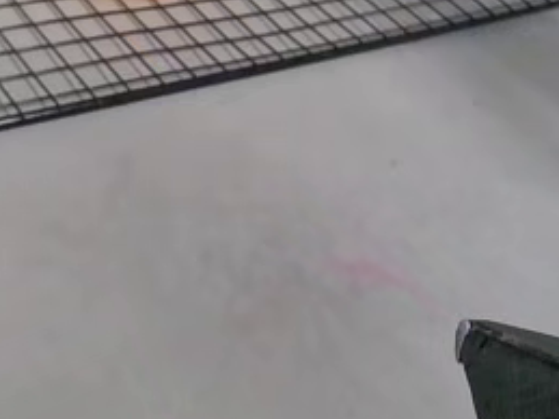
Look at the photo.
the spot at (20, 234) vs the spot at (547, 113), which is further away
Answer: the spot at (547, 113)
Is the spot at (72, 178) located more distant from the camera compared to the spot at (206, 370)? Return a boolean.
Answer: true
Which is the more distant of the spot at (296, 411) and the spot at (221, 91)?
Answer: the spot at (221, 91)
